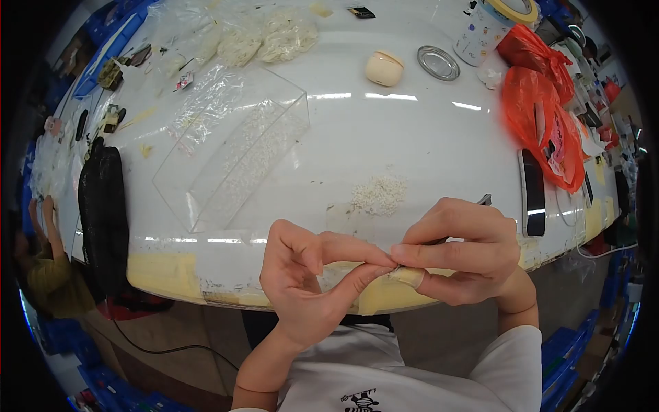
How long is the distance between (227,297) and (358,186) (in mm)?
215

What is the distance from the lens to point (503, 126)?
249mm

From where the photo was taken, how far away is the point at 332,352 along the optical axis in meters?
0.294

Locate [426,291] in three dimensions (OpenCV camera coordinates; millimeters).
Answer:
(64, 57, 124)

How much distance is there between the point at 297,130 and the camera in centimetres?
24.5

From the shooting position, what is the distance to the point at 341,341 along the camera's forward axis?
317 millimetres

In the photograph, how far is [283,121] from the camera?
0.802 ft

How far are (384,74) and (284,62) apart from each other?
15.0cm

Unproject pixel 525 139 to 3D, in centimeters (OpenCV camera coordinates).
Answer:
(31.6, -11.1, 21.8)

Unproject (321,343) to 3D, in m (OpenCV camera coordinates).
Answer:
(-0.017, 0.234, 0.308)

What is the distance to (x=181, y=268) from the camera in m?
0.225

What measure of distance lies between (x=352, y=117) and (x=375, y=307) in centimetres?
23.7

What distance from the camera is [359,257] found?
0.136 metres

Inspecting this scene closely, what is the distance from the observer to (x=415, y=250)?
0.411 feet

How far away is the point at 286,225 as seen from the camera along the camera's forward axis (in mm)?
119
